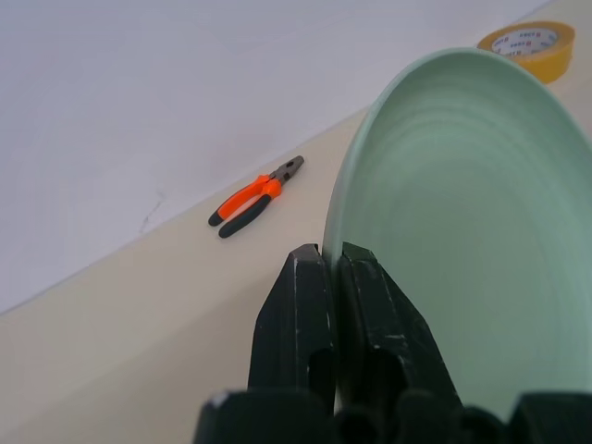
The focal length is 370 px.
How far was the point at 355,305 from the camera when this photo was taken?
0.070m

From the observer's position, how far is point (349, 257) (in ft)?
0.274

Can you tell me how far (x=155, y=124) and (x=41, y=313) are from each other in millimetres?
301

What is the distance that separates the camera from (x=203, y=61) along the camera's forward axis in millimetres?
441

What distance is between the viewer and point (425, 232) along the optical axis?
0.448 feet

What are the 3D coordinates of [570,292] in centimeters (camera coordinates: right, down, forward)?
(13.2, 3.3, 17.1)

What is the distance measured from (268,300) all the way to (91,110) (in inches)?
17.16

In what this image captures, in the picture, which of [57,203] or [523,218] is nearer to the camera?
[523,218]

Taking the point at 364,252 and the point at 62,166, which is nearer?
the point at 364,252

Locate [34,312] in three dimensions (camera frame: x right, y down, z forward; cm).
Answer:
(-35.4, 12.1, 49.9)

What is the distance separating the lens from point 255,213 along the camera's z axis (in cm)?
45.9

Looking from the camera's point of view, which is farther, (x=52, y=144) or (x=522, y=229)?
(x=52, y=144)

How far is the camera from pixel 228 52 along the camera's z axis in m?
0.447

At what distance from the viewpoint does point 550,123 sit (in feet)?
0.556

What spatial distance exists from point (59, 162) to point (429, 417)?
1.615 feet

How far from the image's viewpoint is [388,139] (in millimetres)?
133

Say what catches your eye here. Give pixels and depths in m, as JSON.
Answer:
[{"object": "yellow tape roll", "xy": [532, 45], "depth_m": 0.432}]

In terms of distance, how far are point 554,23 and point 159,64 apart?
0.476m
